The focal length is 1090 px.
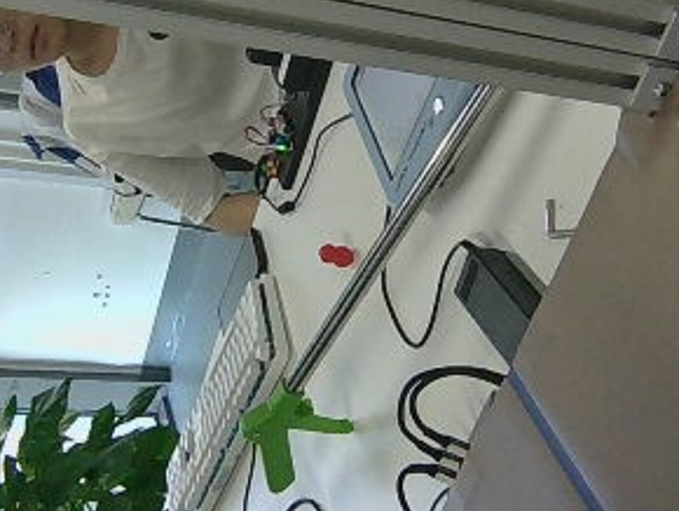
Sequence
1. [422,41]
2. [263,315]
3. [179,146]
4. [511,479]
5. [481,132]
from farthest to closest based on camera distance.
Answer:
[179,146] → [263,315] → [481,132] → [511,479] → [422,41]

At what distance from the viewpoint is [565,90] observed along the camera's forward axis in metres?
0.567

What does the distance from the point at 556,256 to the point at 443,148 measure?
4.87 inches

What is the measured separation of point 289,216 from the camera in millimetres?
1297

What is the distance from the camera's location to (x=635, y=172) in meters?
0.619

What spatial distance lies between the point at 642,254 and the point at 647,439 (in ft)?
0.330

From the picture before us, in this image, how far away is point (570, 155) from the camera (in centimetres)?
79.7

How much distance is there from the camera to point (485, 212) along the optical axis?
89.9cm

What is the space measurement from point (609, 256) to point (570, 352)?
0.217ft

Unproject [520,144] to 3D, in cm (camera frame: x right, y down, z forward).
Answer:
(14.3, -8.8, 85.9)

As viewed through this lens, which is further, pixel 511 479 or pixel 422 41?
pixel 511 479

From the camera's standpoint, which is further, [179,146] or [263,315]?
[179,146]

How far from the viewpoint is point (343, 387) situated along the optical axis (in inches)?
44.26

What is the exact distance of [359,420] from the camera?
108.3cm

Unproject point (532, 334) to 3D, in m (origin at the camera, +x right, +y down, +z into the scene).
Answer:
(0.122, 0.050, 0.699)

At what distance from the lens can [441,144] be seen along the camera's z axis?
2.812 ft

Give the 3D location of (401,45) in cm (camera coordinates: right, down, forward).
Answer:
(3.0, -10.1, 52.1)

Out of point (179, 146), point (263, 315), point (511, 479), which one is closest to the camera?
point (511, 479)

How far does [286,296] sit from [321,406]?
0.163 metres

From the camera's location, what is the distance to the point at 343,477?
1.107 m

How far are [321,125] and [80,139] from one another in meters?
0.562

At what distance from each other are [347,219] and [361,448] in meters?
0.236
